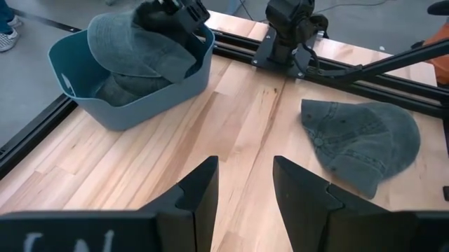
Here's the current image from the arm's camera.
Input: Suppose the blue bin located at 119,112 gets nudged to the right in the picture; would it end up more centred?
Output: yes
Input: Would tapping the dark green cap located at 361,140 from the left move it closer to the middle of the image?
Output: no
Input: Would the horizontal pixel coordinate of the centre be larger than that of the blue bin located at 119,112?
Output: yes
